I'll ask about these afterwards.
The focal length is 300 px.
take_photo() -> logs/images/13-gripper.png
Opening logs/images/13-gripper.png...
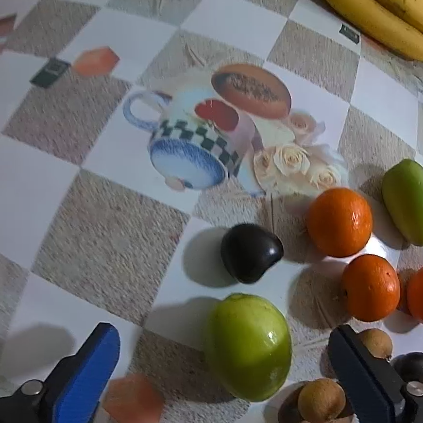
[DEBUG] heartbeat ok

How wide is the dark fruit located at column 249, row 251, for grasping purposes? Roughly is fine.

3cm

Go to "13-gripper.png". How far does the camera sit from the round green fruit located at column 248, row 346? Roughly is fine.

11cm

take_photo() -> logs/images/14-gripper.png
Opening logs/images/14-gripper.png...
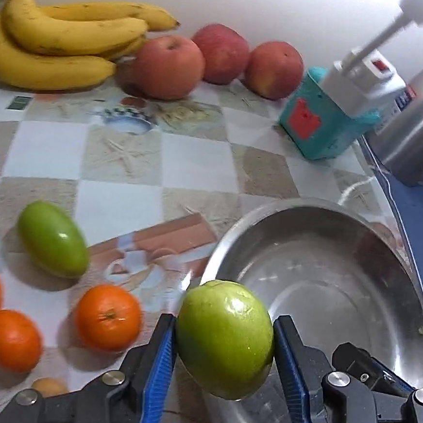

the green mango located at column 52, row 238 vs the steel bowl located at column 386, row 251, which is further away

the steel bowl

